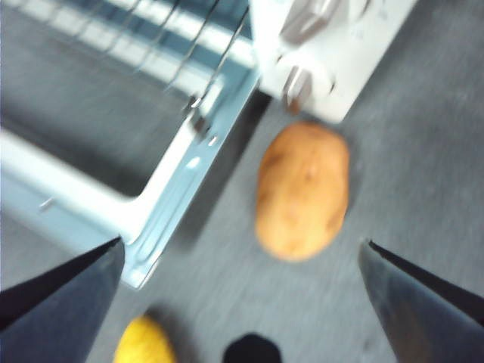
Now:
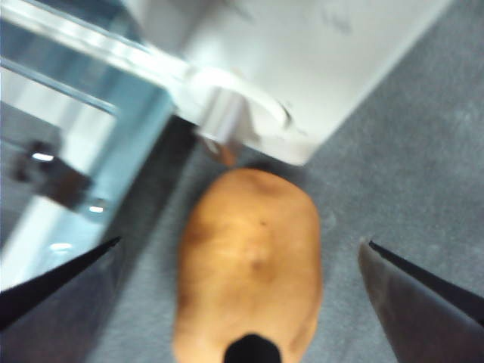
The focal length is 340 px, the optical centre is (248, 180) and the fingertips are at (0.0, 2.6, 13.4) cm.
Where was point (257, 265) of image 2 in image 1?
[308, 176]
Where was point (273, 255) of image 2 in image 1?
[318, 171]
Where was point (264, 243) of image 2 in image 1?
[313, 164]
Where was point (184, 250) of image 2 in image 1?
[264, 168]
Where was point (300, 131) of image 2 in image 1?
[340, 95]
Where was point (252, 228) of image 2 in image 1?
[307, 155]
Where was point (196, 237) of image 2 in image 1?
[272, 159]
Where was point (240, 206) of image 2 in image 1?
[299, 142]
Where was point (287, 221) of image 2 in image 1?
[328, 153]
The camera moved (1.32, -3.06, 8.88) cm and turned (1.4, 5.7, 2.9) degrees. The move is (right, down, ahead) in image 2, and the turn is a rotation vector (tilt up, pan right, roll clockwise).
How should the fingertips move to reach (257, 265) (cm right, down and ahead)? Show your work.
Match in image 1: (308, 176)
Lens distortion: small
With the camera's turn undone = (308, 176) rotated by (-1.4, -5.7, -2.9) degrees = (274, 182)
Shift in y = 182 - 265 = -83 px
Pixels from centre = 182 - 180 = 2 px
Depth = (focal length · move down - pixels from centre · move ahead) / shift = (340 · (-3.06) - 2 · 8.88) / (-83) = (-1040.4 - 17.76) / (-83) = -1058.16 / (-83) = 12.7 cm
Right of the camera = (x - centre x) · depth / focal length = (257 - 248) · 12.7 / 340 = 0.3 cm
Down from the camera = (y - centre y) · depth / focal length = (265 - 180) · 12.7 / 340 = 3.2 cm
From the fingertips = (right, down, depth) - fingertips = (0.3, 3.2, 12.7) - (0.0, 2.6, 13.4) = (0.3, 0.6, -0.7) cm
Between the fingers? yes
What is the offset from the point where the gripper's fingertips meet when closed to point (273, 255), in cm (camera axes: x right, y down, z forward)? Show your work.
Match in image 1: (318, 171)
Lens distortion: small
With the camera's turn undone = (318, 171) rotated by (-1.4, -5.7, -2.9) degrees = (283, 177)
Shift in y = 177 - 255 = -78 px
Pixels from centre = 177 - 180 = -3 px
Depth = (focal length · move down - pixels from centre · move ahead) / shift = (340 · (-3.06) - (-3) · 8.88) / (-78) = (-1040.4 - (-26.64)) / (-78) = -1013.76 / (-78) = 13.0 cm
Right of the camera = (x - centre x) · depth / focal length = (273 - 248) · 13.0 / 340 = 1.0 cm
Down from the camera = (y - centre y) · depth / focal length = (255 - 180) · 13.0 / 340 = 2.9 cm
From the fingertips = (right, down, depth) - fingertips = (1.0, 2.9, 13.0) - (0.0, 2.6, 13.4) = (1.0, 0.3, -0.4) cm
Between the fingers? yes
